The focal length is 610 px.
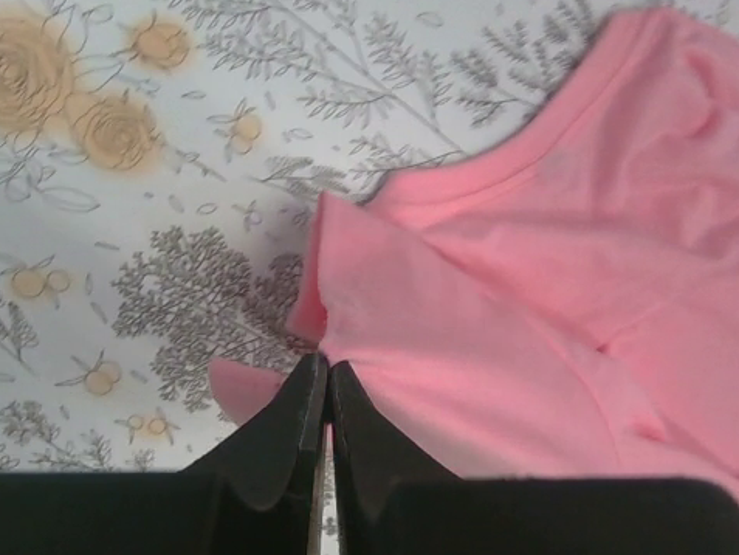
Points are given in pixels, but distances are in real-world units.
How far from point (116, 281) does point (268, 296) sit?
0.06m

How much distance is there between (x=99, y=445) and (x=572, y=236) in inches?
8.94

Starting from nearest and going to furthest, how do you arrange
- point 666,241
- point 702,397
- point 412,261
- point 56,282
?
point 56,282 < point 412,261 < point 666,241 < point 702,397

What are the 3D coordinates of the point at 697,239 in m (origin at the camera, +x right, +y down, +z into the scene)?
(0.166, -0.019, 0.318)

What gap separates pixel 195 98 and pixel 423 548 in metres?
0.24

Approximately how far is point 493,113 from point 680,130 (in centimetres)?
9.6

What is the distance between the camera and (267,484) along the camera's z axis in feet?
0.23

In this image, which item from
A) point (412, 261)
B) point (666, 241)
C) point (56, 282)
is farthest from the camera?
point (666, 241)

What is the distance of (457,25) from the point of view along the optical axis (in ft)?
0.89

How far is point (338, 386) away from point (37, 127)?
0.18 metres

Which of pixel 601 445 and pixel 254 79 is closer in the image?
pixel 254 79

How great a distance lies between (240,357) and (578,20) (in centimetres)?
21.7

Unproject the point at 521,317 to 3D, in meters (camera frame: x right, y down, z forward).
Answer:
(0.071, 0.019, 0.289)

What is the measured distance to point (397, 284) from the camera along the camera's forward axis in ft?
0.85

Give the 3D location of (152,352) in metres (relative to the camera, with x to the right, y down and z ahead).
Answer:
(-0.090, 0.031, 0.244)

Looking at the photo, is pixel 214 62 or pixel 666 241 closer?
pixel 214 62

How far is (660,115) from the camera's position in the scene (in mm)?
295

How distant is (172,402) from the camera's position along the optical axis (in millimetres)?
249

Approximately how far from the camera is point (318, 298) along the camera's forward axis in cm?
24.9

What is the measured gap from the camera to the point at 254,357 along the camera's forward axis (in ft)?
0.85

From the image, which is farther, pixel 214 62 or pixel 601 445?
pixel 601 445

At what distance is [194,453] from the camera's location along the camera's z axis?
0.25 m

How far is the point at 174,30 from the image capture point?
0.768 ft
